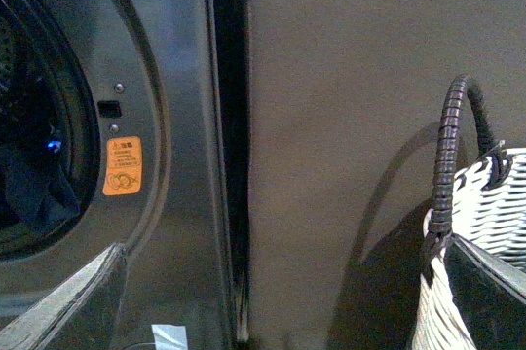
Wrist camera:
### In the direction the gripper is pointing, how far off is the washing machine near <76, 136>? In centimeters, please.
about 23.1 centimeters

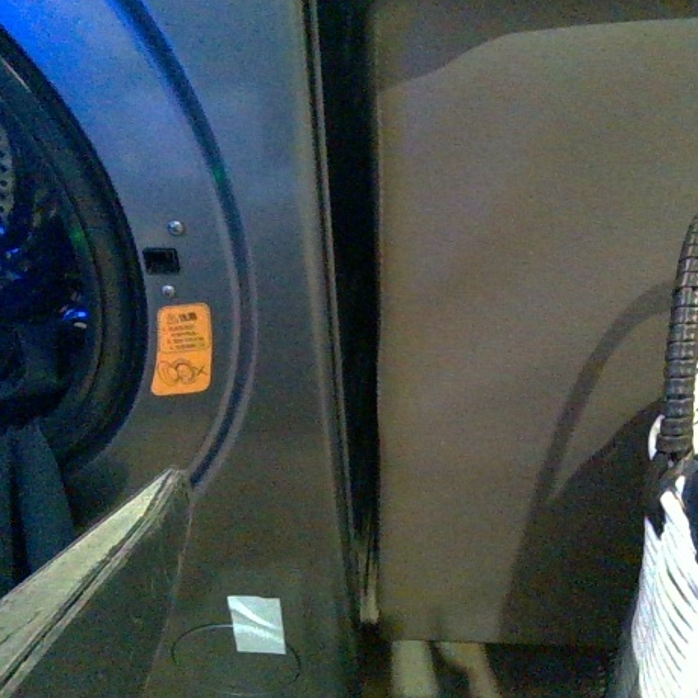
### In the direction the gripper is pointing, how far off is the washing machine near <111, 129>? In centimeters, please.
about 22.4 centimeters

